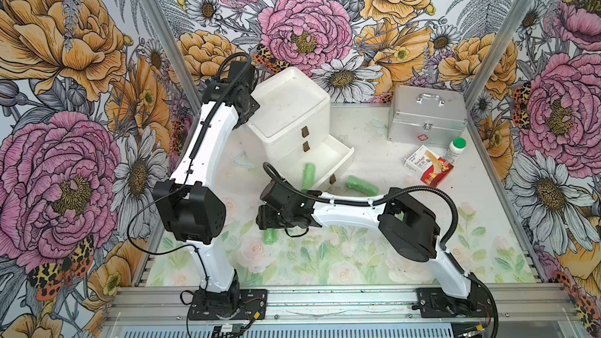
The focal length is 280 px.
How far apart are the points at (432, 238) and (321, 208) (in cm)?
23.7
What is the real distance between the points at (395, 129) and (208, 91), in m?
0.701
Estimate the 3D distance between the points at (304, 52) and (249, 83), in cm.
44.3
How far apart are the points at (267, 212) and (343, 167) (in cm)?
31.3
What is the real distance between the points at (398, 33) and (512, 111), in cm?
48.9
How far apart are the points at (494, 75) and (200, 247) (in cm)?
114.5
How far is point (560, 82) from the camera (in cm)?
79.3
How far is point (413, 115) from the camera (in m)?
1.018
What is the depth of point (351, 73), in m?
1.157
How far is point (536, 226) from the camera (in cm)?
88.3
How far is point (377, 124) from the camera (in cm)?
116.9
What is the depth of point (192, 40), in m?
1.039
